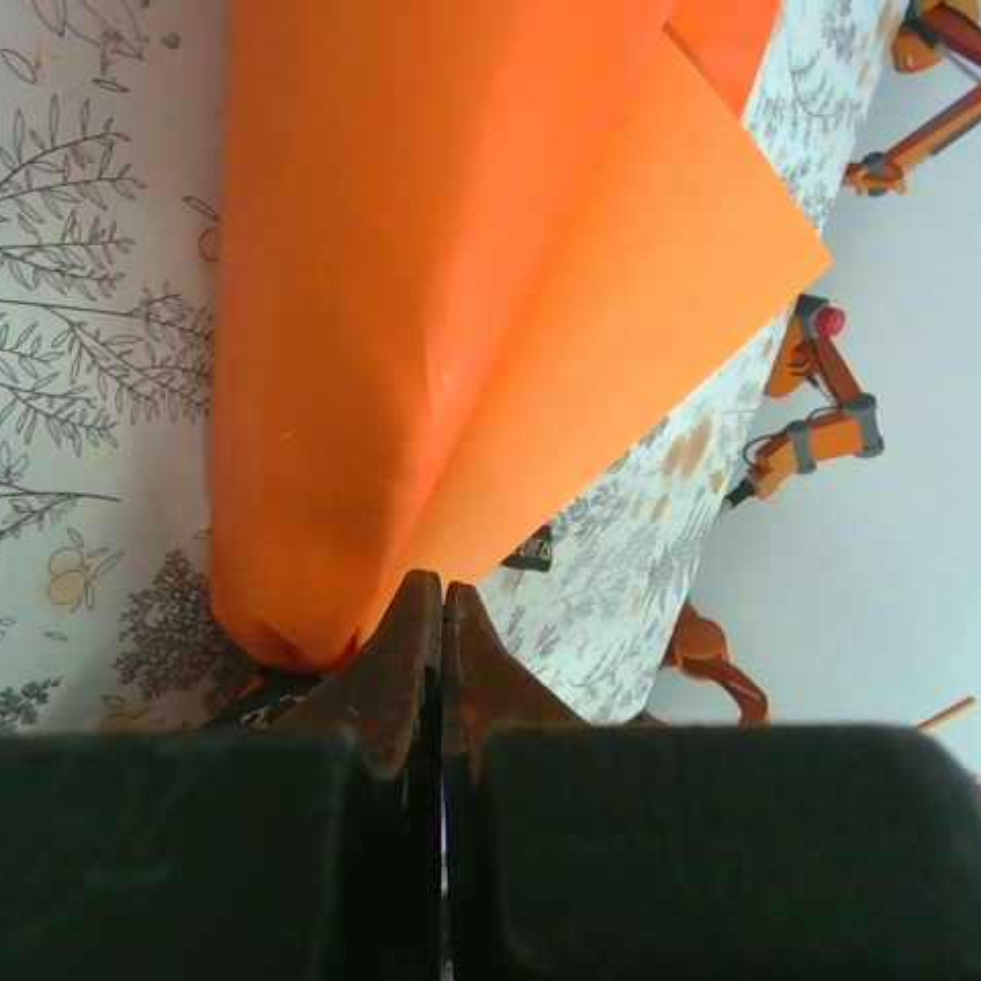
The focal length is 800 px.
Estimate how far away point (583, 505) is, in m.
0.45
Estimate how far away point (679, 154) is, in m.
0.18
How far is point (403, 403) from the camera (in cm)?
16.0
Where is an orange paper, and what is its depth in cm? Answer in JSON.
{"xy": [505, 229], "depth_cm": 14.8}
